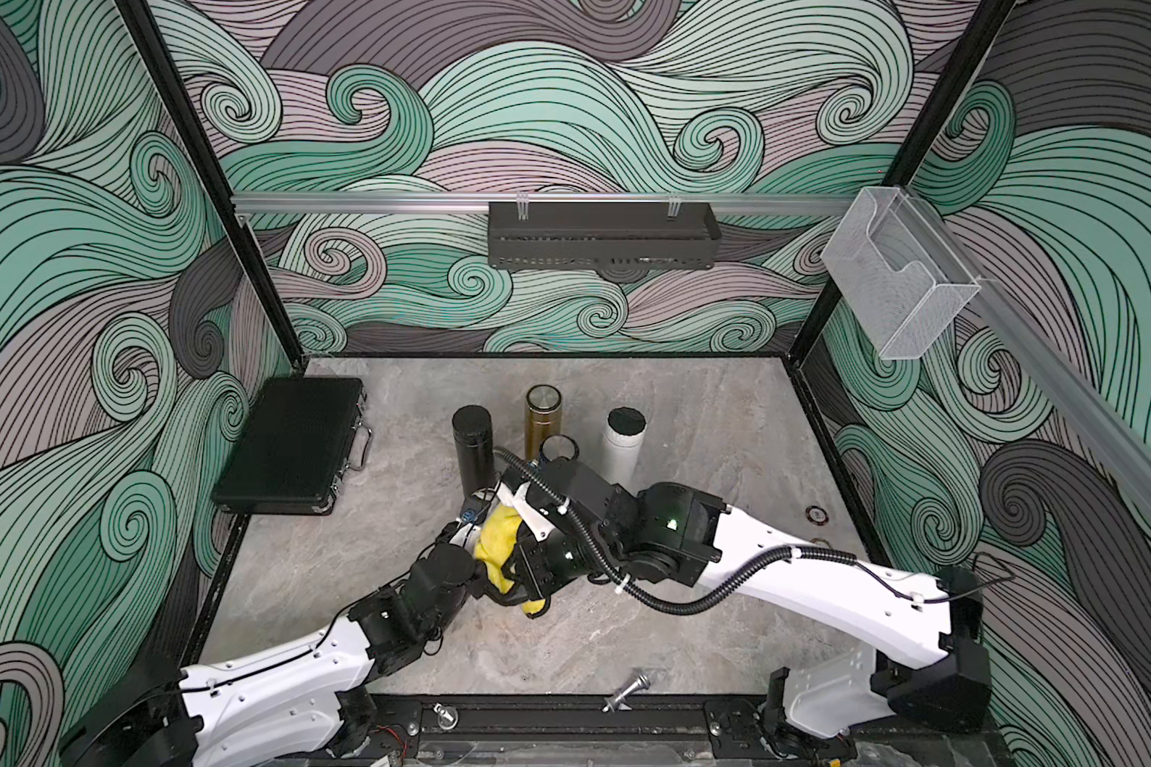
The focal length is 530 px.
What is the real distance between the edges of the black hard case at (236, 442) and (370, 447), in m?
0.249
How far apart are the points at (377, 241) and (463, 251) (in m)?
0.171
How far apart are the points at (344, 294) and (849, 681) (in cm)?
109.0
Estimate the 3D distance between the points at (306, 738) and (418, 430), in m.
0.596
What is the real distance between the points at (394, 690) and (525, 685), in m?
0.195
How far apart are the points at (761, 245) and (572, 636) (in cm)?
82.7
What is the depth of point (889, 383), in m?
0.976
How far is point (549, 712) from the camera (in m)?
0.772
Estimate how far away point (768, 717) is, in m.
0.664
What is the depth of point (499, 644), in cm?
83.1
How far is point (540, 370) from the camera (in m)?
1.221
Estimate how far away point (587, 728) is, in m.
0.760
